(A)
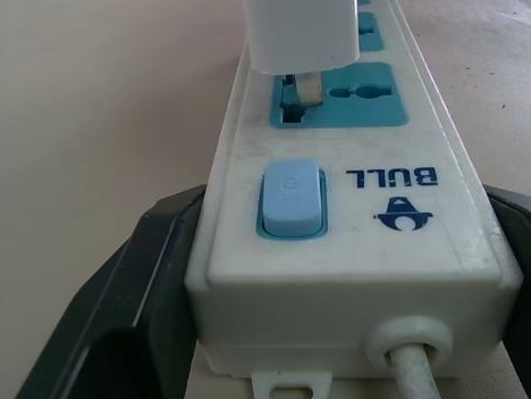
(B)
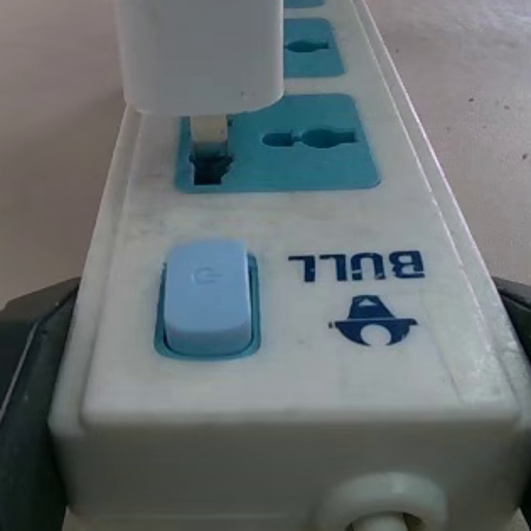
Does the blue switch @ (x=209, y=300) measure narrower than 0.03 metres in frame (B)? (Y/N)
Y

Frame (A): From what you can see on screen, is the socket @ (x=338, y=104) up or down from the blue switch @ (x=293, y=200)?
up

